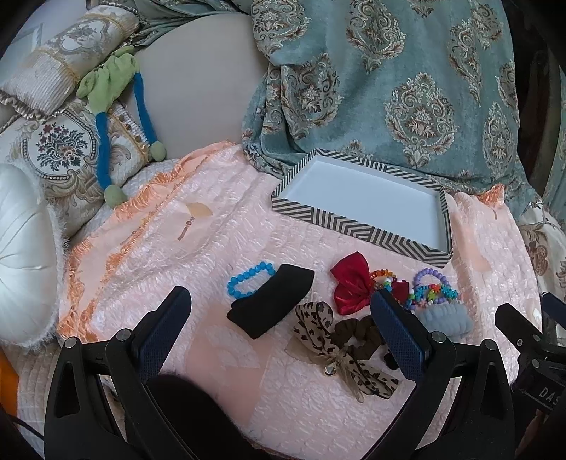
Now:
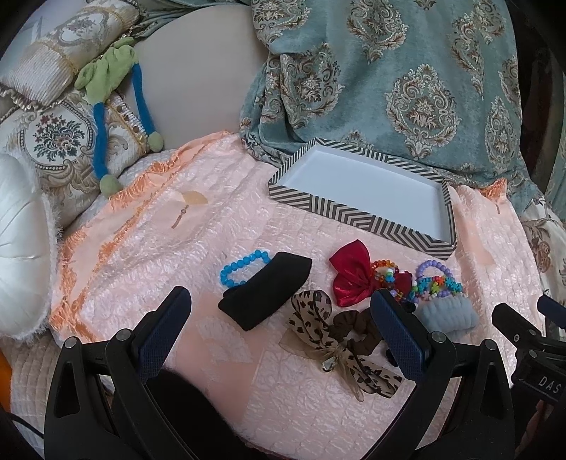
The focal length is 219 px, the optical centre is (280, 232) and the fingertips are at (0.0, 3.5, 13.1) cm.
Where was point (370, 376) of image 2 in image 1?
[369, 379]
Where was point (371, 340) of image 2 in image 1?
[370, 346]
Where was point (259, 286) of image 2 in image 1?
[265, 296]
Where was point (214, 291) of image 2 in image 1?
[223, 301]
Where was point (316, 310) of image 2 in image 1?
[319, 320]
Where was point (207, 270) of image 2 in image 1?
[215, 282]
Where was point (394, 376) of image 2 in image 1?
[391, 379]
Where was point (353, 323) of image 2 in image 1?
[354, 330]
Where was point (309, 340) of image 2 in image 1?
[312, 347]
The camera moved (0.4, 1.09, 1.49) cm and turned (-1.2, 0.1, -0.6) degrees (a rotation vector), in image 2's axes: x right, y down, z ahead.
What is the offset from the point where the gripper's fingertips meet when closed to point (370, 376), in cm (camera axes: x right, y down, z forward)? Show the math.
Match in image 1: (369, 379)
Lens distortion: too large to triangulate
Estimated depth ≈ 15.4 cm
Right of the camera ≈ 8.1 cm
Down from the camera ≈ 13.1 cm
From the fingertips = (right, down, depth) - fingertips = (8.1, 13.1, 15.4) - (0.0, 3.5, 13.1) = (8.1, 9.6, 2.3) cm
Is that point where the fingertips would close? no
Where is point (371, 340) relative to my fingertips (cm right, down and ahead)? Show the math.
Match in image 1: (370, 346)
Lens distortion: too large to triangulate
Estimated depth ≈ 17.8 cm
Right of the camera ≈ 8.8 cm
Down from the camera ≈ 10.4 cm
From the fingertips = (right, down, depth) - fingertips = (8.8, 10.4, 17.8) - (0.0, 3.5, 13.1) = (8.8, 6.9, 4.7) cm
Is that point where the fingertips would close? no
